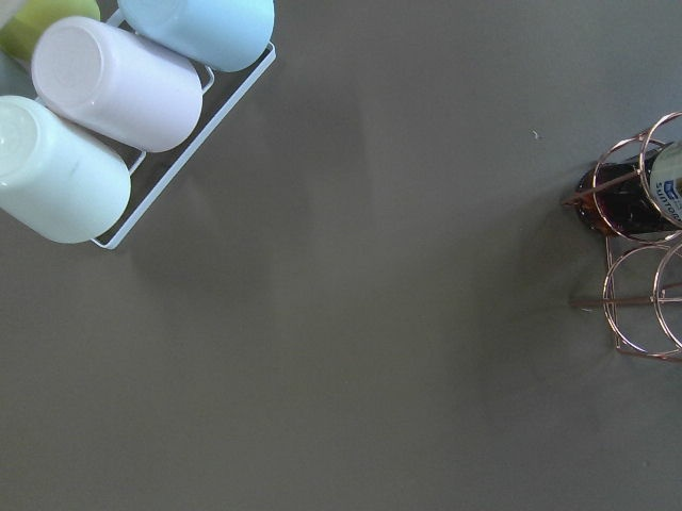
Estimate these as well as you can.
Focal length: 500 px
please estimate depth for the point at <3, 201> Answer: Approx. 0.272 m
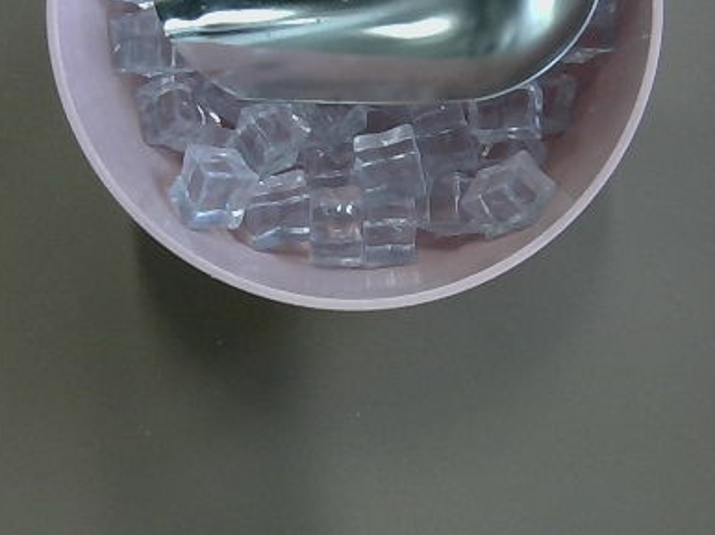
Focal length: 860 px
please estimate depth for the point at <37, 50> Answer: Approx. 0.377 m
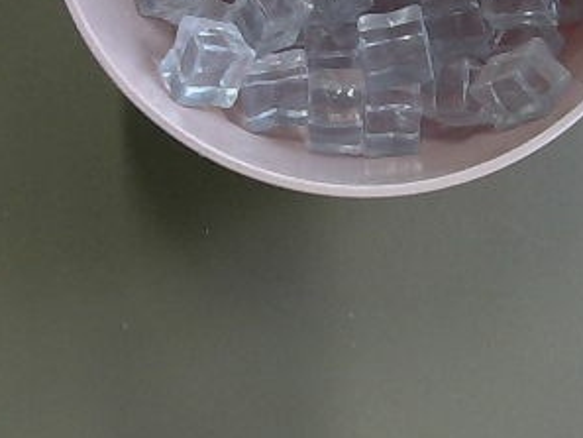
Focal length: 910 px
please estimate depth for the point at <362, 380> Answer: Approx. 0.365 m
